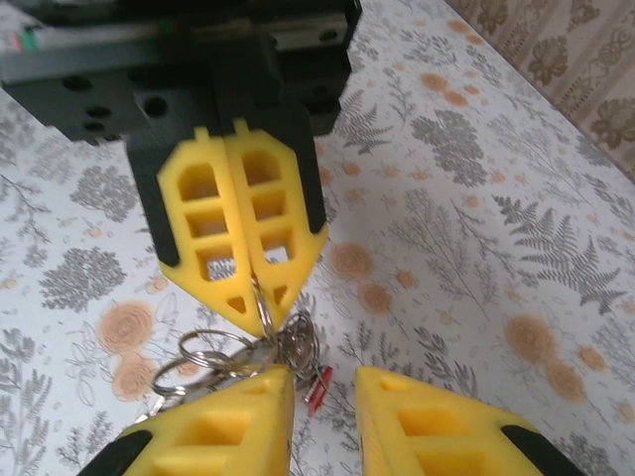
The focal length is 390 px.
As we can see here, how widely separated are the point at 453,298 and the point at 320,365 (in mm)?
139

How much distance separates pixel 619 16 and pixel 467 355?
18.88 inches

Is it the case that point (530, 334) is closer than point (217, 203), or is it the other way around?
point (217, 203)

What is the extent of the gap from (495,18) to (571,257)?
458 mm

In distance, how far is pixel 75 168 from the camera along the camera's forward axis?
0.374m

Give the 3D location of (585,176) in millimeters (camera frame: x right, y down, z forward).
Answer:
(328, -76, 474)

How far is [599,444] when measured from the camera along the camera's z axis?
0.299 metres

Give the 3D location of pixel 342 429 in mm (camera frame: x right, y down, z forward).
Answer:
(16, 139, 280)

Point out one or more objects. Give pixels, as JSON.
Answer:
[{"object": "red key", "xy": [317, 391]}]

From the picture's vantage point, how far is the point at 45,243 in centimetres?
32.7

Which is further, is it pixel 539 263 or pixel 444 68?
pixel 444 68

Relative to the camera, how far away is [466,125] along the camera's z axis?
0.496m

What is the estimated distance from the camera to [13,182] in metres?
0.355

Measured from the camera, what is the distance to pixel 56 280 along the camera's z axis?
31.1 cm

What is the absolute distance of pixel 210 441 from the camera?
0.071m

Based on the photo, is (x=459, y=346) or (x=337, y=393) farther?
(x=459, y=346)

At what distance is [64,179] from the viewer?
0.365 metres

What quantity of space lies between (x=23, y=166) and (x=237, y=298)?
370 millimetres
